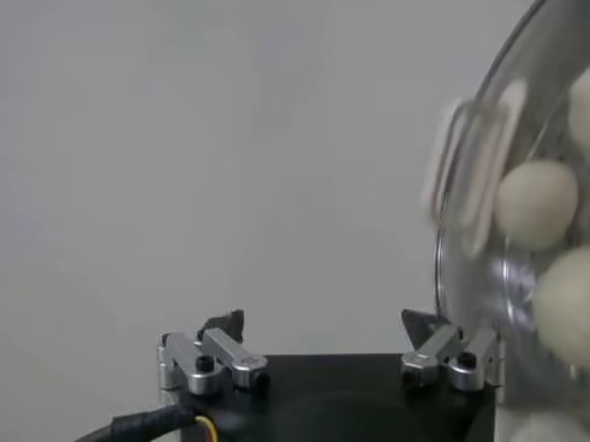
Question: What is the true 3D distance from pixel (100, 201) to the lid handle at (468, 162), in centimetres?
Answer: 53.7

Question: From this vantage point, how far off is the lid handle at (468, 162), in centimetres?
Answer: 37.2

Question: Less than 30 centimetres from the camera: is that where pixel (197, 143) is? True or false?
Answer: False.

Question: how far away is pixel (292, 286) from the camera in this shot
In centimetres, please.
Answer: 60.7

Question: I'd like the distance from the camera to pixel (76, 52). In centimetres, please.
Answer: 62.0

